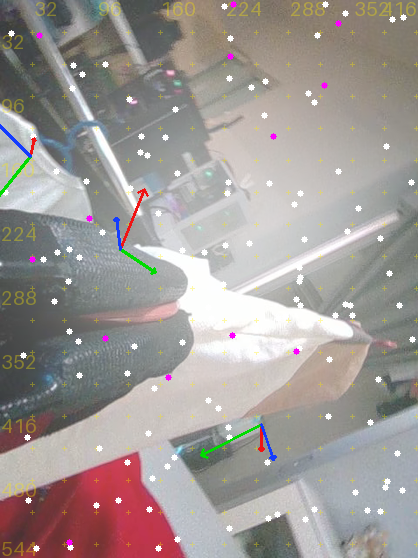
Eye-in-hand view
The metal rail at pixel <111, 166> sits 0.575 m from the camera.
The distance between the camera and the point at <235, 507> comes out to 1.046 m.
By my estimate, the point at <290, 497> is 1.013 m from the camera.
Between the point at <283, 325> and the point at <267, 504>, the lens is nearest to the point at <283, 325>.
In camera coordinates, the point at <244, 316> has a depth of 0.167 m.
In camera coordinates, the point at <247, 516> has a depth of 1.016 m.
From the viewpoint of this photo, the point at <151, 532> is 0.509 m away.
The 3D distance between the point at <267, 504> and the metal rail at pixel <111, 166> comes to 1.014 m.
